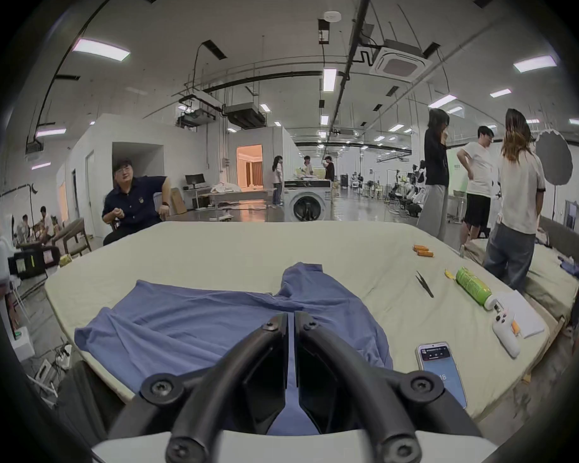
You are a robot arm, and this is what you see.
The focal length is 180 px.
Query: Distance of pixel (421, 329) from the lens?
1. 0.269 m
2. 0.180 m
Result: 1.
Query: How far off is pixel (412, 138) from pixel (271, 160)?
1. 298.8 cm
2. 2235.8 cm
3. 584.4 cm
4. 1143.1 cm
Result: 3.
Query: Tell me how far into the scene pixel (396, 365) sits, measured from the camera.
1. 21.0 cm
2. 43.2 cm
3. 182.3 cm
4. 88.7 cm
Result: 1.
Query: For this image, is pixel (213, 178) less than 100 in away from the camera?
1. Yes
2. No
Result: 2.
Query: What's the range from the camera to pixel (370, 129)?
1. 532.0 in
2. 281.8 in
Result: 2.
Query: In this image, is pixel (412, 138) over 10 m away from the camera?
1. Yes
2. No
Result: 2.
